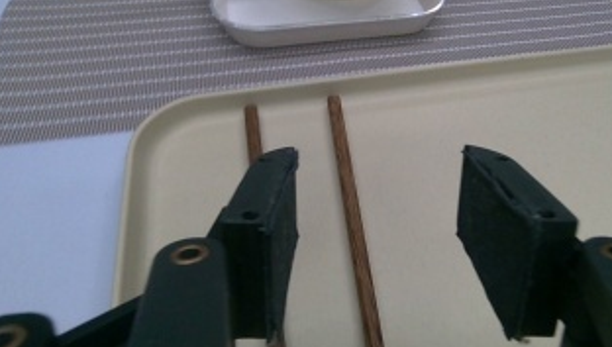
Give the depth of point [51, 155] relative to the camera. ~21.1 cm
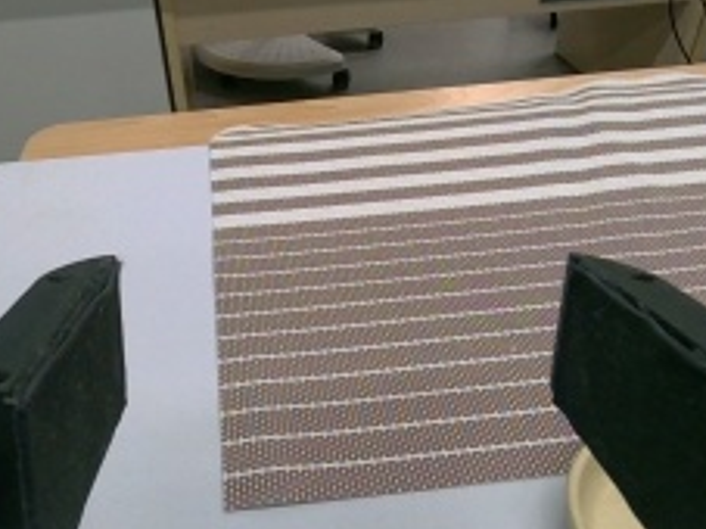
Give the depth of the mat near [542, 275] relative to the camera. ~29.7 cm
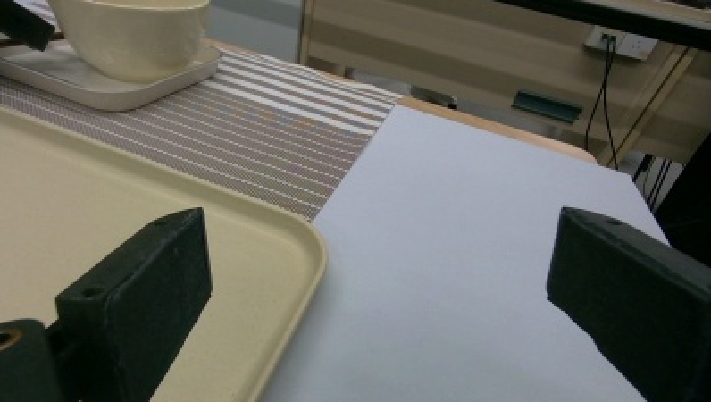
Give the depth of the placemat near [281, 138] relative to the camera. ~29.5 cm
